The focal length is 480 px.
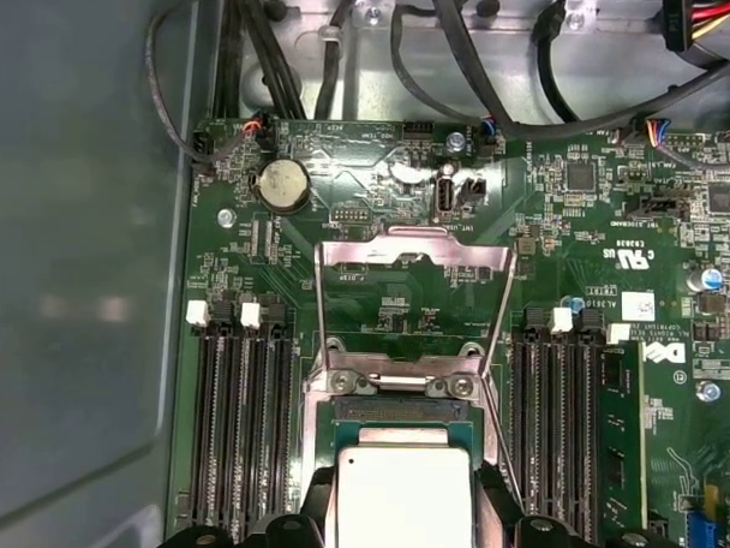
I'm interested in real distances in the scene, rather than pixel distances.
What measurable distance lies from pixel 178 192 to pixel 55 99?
0.237 ft

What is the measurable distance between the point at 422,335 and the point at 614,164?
0.108 metres

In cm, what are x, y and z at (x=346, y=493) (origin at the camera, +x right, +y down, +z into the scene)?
(-0.6, 6.8, 14.6)

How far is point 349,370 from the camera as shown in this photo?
0.597 feet

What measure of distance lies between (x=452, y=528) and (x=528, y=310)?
0.087 m

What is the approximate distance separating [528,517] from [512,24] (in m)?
0.200

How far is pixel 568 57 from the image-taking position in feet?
0.702

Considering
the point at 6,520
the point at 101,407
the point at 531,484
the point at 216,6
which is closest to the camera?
the point at 6,520

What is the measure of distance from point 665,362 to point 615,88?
122mm

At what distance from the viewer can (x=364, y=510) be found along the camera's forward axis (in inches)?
5.71

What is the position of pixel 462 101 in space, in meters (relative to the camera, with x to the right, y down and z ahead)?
(0.044, -0.078, 0.216)

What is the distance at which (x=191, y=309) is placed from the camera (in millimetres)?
177

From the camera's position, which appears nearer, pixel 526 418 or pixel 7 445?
pixel 7 445

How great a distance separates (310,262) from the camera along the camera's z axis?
0.192m

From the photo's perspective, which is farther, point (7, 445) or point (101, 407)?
point (101, 407)

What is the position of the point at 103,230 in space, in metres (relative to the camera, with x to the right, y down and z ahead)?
(-0.080, -0.013, 0.145)

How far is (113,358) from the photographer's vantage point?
0.497 ft

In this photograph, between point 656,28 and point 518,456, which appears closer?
point 518,456

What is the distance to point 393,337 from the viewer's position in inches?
7.52

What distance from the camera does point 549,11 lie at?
209 mm

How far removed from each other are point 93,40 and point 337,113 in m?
0.106

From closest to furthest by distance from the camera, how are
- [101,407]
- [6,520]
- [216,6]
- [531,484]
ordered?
[6,520]
[101,407]
[531,484]
[216,6]

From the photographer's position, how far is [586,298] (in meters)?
0.191
